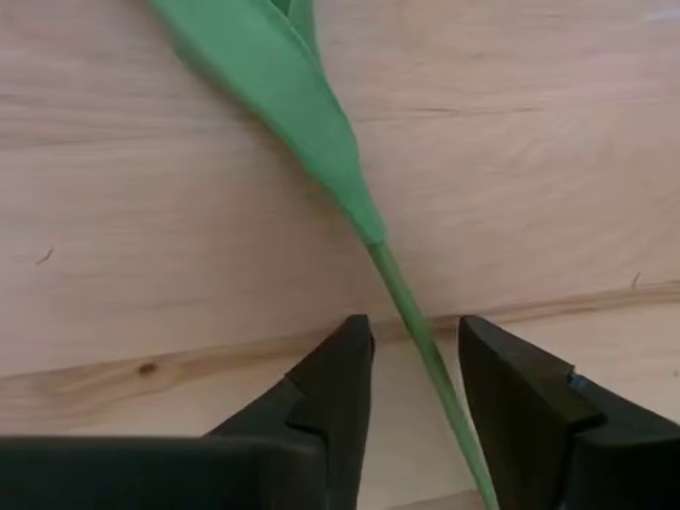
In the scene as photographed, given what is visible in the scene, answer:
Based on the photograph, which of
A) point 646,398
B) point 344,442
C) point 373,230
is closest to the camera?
point 344,442

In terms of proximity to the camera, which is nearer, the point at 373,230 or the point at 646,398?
the point at 373,230

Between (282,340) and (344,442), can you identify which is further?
(282,340)

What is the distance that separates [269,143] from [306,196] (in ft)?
0.040

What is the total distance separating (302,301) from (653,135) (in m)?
0.091

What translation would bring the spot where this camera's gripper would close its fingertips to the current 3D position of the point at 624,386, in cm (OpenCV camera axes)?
(5.5, 1.3, 0.2)

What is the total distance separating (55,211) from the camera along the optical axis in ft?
0.288

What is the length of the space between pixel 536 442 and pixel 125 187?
82 millimetres

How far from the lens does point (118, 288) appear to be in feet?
0.296

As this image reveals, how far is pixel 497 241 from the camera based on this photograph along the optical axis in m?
0.102

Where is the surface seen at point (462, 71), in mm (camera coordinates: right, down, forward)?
(26, -39, 97)

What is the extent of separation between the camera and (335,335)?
3.58 inches

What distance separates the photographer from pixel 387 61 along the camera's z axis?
0.094 metres

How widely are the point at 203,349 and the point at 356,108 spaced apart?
2.26 inches

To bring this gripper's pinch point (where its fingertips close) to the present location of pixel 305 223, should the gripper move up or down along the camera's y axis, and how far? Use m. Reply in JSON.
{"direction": "up", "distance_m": 0.027}

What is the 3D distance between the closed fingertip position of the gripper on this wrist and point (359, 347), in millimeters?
28

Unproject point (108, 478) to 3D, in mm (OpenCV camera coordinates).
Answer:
(-18, 17, 36)

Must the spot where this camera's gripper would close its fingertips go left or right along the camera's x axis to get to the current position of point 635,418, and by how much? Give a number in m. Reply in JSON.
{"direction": "right", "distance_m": 0.021}

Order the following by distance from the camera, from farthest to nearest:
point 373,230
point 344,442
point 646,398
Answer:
point 646,398
point 373,230
point 344,442

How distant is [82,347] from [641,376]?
0.128 meters

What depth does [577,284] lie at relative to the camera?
0.106m

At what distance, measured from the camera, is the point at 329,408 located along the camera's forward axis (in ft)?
0.207

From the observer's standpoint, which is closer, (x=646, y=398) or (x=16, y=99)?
(x=16, y=99)

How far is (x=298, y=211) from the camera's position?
3.67 inches

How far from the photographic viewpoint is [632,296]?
0.108m

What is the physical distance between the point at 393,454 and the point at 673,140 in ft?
0.327

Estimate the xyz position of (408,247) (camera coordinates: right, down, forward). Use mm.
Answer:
(15, -2, 99)
